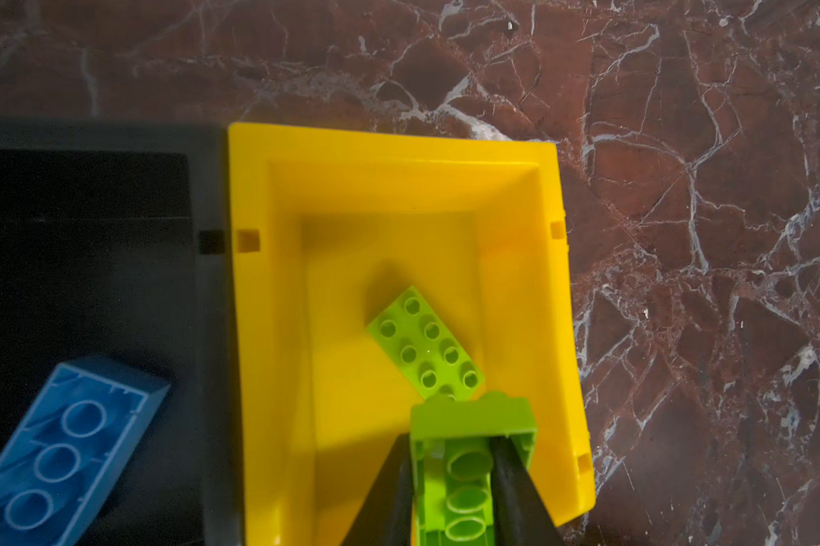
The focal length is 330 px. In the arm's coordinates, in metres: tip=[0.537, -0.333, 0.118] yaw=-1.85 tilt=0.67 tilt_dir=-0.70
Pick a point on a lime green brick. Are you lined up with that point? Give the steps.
Lime green brick: at (417, 341)
Spot straight below the gripper: (453, 451)
Offset right in the picture ≈ 0.005 m, ignoring height (the point only appears left of the landing spot because of the viewpoint)
Offset up in the picture ≈ 0.024 m
Picture right, in the arm's axes = (cos(yaw), sin(yaw)) = (cos(-1.85), sin(-1.85)) = (-0.276, -0.961)
Picture up, in the arm's axes = (-sin(yaw), cos(yaw)) = (0.961, -0.276)
Move = offset right × picture right + offset up × picture up = 0.005 × (-0.276, -0.961) + 0.024 × (0.961, -0.276) = (0.022, -0.011) m
New position = tip + move = (0.537, -0.333) + (0.022, -0.011) = (0.559, -0.344) m
Distance to move = √(0.022² + (-0.011)²) = 0.025 m
Lined up (within 0.02 m)? 0.025 ≥ 0.02, so no
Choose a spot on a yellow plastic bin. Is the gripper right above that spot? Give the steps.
Yellow plastic bin: at (362, 215)
Spot straight below the gripper: (453, 451)
Offset right in the picture ≈ -0.024 m
Offset up in the picture ≈ 0.088 m
Picture right, in the arm's axes = (cos(yaw), sin(yaw)) = (cos(-1.85), sin(-1.85)) = (-0.276, -0.961)
Picture up, in the arm's axes = (-sin(yaw), cos(yaw)) = (0.961, -0.276)
Move = offset right × picture right + offset up × picture up = -0.024 × (-0.276, -0.961) + 0.088 × (0.961, -0.276) = (0.091, -0.001) m
New position = tip + move = (0.537, -0.333) + (0.091, -0.001) = (0.628, -0.334) m
Distance to move = √(0.091² + (-0.001)²) = 0.091 m
Lined up (within 0.02 m)? 0.091 ≥ 0.02, so no
